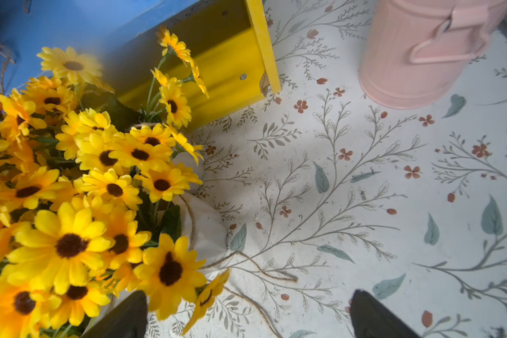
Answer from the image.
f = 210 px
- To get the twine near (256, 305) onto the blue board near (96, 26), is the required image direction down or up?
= up
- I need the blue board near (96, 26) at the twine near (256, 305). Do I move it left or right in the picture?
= right
